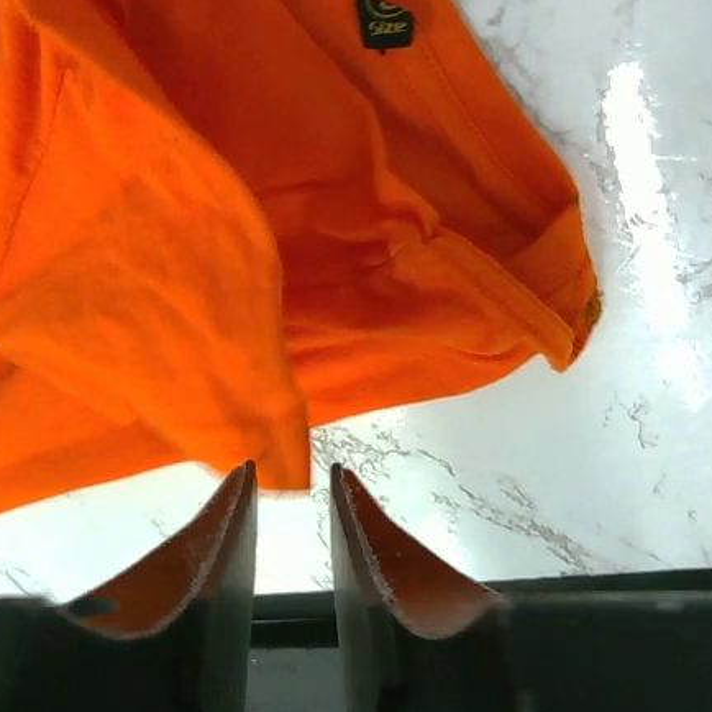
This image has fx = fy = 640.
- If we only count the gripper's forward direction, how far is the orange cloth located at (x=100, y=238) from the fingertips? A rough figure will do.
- 11 cm
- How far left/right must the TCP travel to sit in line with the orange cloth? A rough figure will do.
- 7 cm left
